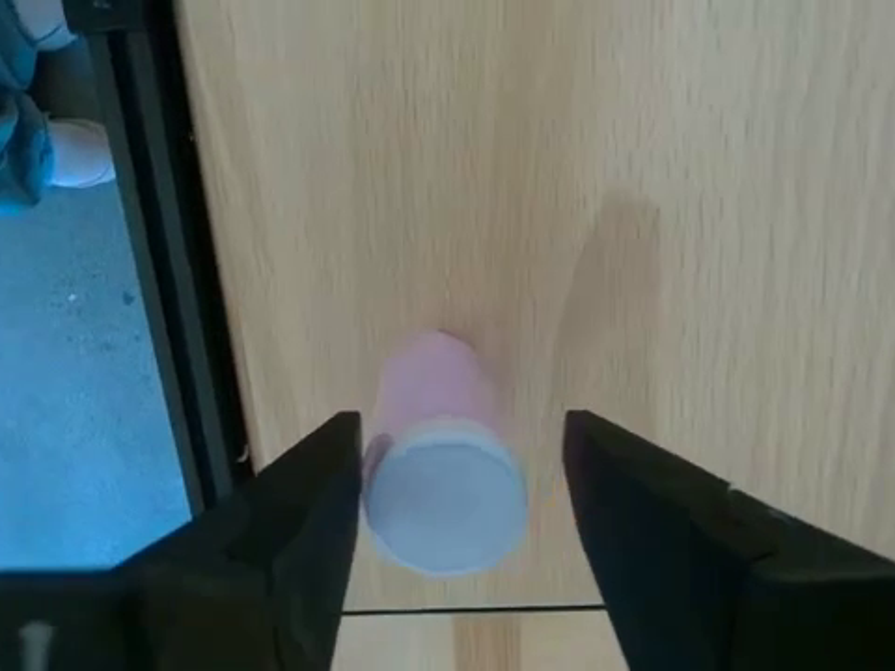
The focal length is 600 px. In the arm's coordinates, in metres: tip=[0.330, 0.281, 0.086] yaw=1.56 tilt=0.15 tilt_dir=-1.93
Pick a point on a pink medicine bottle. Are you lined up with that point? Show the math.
Pink medicine bottle: at (440, 457)
Spot straight below the gripper: (476, 434)
Gap right in the image ≈ -0.005 m
Gap up in the image ≈ 0.003 m
Image right, in the arm's axes = (cos(yaw), sin(yaw)) = (cos(1.56), sin(1.56)) = (0.011, 1.000)
Image up, in the arm's axes = (-sin(yaw), cos(yaw)) = (-1.000, 0.011)
Move = gap right * image right + gap up * image up = -0.005 * (0.011, 1.000) + 0.003 * (-1.000, 0.011) = (-0.003, -0.005) m
Target = tip + move = (0.330, 0.281) + (-0.003, -0.005) = (0.327, 0.276) m
Length of the move = sqrt((-0.003)^2 + (-0.005)^2) = 0.006 m
Lined up (within 0.02 m)? 0.006 < 0.02, so yes
